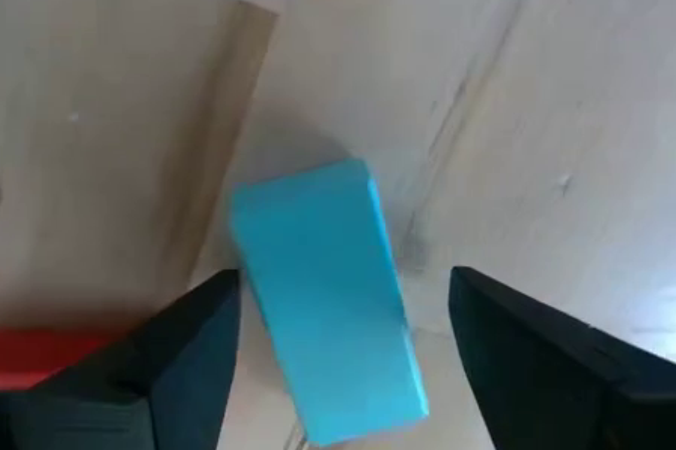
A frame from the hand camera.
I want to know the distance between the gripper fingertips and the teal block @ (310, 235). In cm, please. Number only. 2.2
